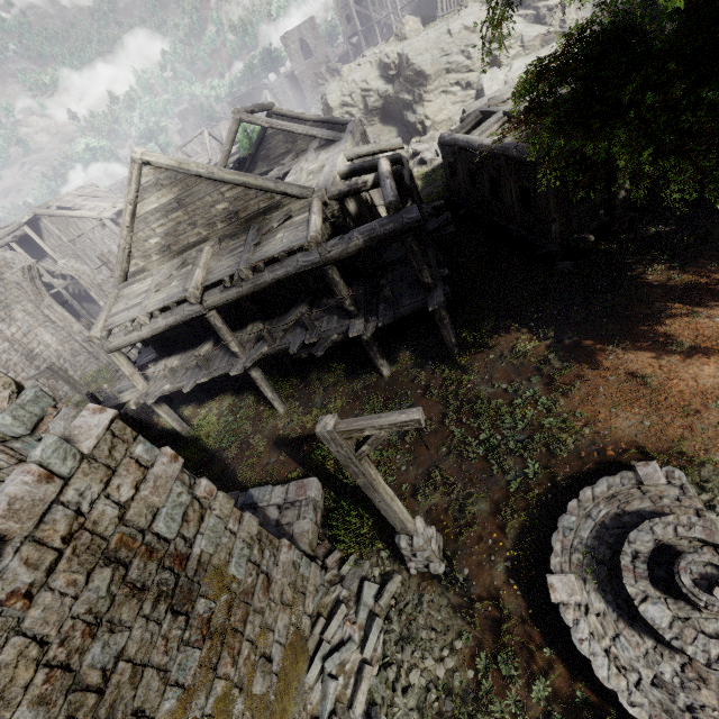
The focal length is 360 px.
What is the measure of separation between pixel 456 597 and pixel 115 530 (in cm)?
623

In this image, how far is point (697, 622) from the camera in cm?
512

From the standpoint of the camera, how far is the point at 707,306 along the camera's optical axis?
29.2 feet

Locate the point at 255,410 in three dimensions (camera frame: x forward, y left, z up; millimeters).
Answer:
(14750, 4264, -2097)

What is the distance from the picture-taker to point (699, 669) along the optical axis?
16.3 ft

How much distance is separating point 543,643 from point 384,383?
7.71 m

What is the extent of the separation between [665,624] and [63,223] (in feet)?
143

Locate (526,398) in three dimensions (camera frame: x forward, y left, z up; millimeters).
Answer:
(9477, -4398, -1022)

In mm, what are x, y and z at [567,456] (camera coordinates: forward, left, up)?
(8008, -4642, -2165)

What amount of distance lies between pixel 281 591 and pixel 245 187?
10.9 meters

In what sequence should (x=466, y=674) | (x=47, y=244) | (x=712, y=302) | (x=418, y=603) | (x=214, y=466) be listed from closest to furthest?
(x=466, y=674), (x=418, y=603), (x=712, y=302), (x=214, y=466), (x=47, y=244)

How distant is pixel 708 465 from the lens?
6.76 m

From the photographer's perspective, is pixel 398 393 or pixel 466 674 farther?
pixel 398 393

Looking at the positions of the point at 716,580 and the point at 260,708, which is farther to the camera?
the point at 260,708

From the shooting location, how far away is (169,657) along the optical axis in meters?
4.64

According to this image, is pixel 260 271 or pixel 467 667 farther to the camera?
pixel 260 271

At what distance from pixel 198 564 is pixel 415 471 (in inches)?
223

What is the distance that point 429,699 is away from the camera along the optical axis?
6293mm

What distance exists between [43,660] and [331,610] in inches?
213

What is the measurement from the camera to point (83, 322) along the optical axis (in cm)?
3934

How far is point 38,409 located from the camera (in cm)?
469

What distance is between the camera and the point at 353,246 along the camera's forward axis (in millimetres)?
9750

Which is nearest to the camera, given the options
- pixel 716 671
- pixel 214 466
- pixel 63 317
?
pixel 716 671
